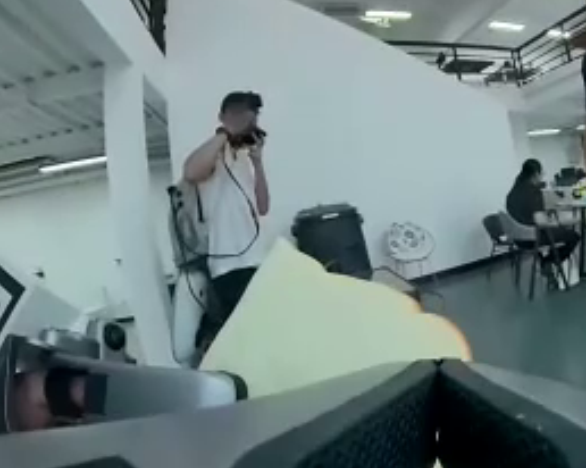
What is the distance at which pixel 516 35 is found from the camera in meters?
4.959

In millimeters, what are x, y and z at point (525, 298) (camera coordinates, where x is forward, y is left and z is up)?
(2578, -2008, -648)

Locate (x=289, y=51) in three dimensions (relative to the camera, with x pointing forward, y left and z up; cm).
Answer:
(354.9, 13.8, 195.3)

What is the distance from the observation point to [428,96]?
3.536 metres

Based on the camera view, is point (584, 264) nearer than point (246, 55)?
Yes

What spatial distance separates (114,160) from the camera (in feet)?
9.736

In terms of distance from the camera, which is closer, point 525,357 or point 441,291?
point 525,357

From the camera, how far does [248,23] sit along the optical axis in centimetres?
358.3

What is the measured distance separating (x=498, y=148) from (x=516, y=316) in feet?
7.407

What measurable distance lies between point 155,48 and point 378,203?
2860 millimetres

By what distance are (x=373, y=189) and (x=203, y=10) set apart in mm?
2820

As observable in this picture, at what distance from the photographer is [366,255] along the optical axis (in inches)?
128.79

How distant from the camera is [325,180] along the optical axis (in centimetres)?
355.8

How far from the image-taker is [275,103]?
11.709 ft

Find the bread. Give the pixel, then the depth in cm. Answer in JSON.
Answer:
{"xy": [323, 321], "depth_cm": 18.4}

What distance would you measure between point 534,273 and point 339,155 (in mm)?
2274

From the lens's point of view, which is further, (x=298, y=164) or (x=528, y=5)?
(x=528, y=5)

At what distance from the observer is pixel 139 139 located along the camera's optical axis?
300.8cm
